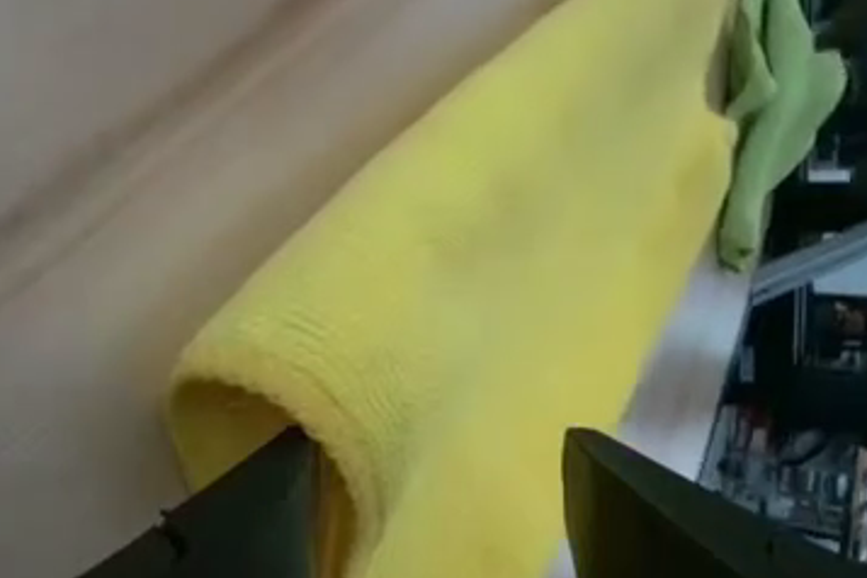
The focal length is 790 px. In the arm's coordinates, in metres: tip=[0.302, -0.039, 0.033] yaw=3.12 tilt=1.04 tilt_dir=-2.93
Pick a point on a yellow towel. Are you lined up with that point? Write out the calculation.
Yellow towel: at (438, 331)
Going straight down, the gripper lands at: (395, 452)
Error right in the picture ≈ 0.020 m
Error up in the picture ≈ 0.014 m
Picture right, in the arm's axes = (cos(yaw), sin(yaw)) = (cos(3.12), sin(3.12)) = (-1.000, 0.022)
Picture up, in the arm's axes = (-sin(yaw), cos(yaw)) = (-0.022, -1.000)
Move = error right × picture right + error up × picture up = 0.020 × (-1.000, 0.022) + 0.014 × (-0.022, -1.000) = (-0.020, -0.014) m
Goal = tip + move = (0.302, -0.039) + (-0.020, -0.014) = (0.282, -0.053) m
Length of the move = √((-0.020)² + (-0.014)²) = 0.024 m
Lined up (within 0.02 m)? 0.024 ≥ 0.02, so no
